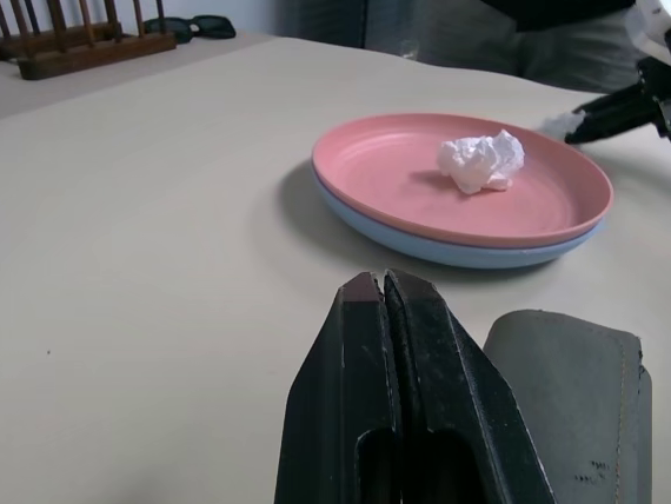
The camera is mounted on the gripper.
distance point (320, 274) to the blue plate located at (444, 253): 6 cm
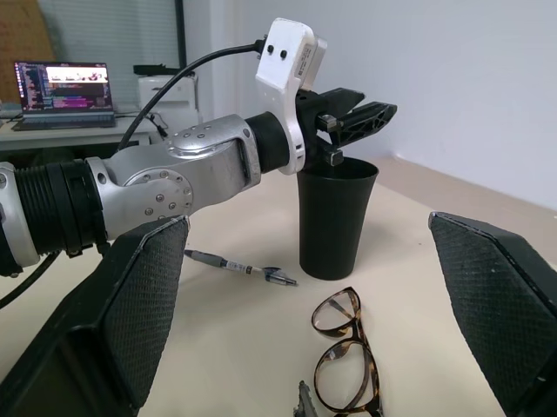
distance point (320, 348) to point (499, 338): 22 cm
